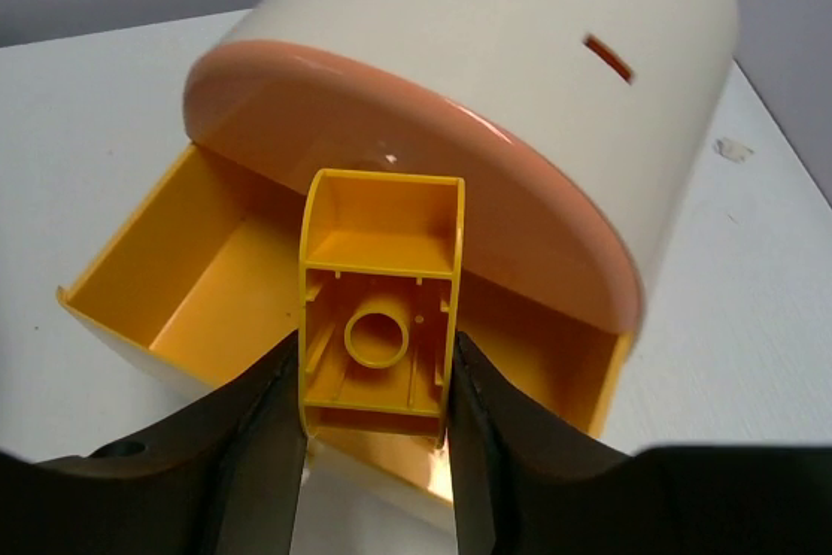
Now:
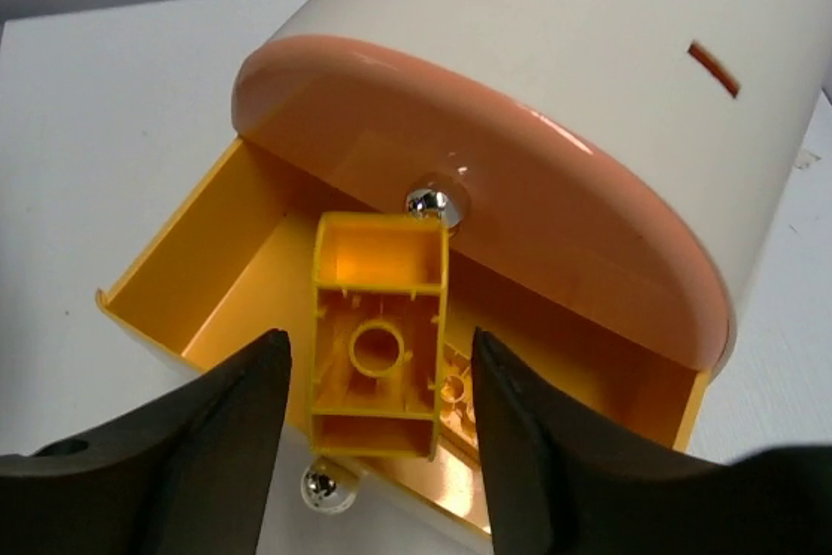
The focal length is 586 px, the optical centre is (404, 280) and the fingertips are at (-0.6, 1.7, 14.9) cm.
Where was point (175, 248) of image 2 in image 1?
[135, 246]
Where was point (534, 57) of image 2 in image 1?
[455, 56]
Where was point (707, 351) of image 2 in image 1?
[624, 316]
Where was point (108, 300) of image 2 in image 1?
[69, 296]
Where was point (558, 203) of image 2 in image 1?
[488, 191]
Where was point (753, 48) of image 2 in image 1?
[647, 38]
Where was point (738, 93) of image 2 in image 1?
[632, 80]
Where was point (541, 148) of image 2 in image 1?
[471, 141]
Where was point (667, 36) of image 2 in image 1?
[566, 31]
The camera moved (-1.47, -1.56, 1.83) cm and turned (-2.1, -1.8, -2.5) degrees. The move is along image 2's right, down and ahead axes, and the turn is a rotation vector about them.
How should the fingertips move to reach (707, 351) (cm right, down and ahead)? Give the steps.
Match in image 1: (624, 316)
Lens distortion: small
Corrected for the turn = (624, 316) rotated by (2.1, 1.8, 2.5) degrees = (643, 305)
Parallax in x = 643 - 707 = -64 px
Pixels from centre = 643 - 404 = 239 px
Depth = (focal length * move right - pixels from centre * move ahead) / parallax = (586 * (-1.47) - 239 * 1.83) / (-64) = (-861.42 - 437.37) / (-64) = -1298.79 / (-64) = 20.3 cm
Right of the camera = (x - centre x) * depth / focal length = (707 - 404) * 20.3 / 586 = 10.5 cm
Down from the camera = (y - centre y) * depth / focal length = (351 - 280) * 20.3 / 586 = 2.5 cm
From the fingertips = (right, down, depth) - fingertips = (10.5, 2.5, 20.3) - (-0.6, 1.7, 14.9) = (11.1, 0.8, 5.4) cm
If I closed now, would that point be between the fingertips? no
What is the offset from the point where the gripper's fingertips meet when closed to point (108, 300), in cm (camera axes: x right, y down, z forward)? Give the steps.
Match in image 1: (69, 296)
Lens distortion: small
Corrected for the turn = (69, 296) rotated by (2.1, 1.8, 2.5) degrees = (93, 260)
Parallax in y = 260 - 300 = -40 px
Pixels from centre = 260 - 280 = -20 px
Depth = (focal length * move down - pixels from centre * move ahead) / parallax = (586 * (-1.56) - (-20) * 1.83) / (-40) = (-914.16 - (-36.6)) / (-40) = -877.56 / (-40) = 21.9 cm
Right of the camera = (x - centre x) * depth / focal length = (108 - 404) * 21.9 / 586 = -11.1 cm
Down from the camera = (y - centre y) * depth / focal length = (300 - 280) * 21.9 / 586 = 0.7 cm
From the fingertips = (right, down, depth) - fingertips = (-11.1, 0.7, 21.9) - (-0.6, 1.7, 14.9) = (-10.5, -1.0, 7.0) cm
If I closed now, would that point be between the fingertips? no
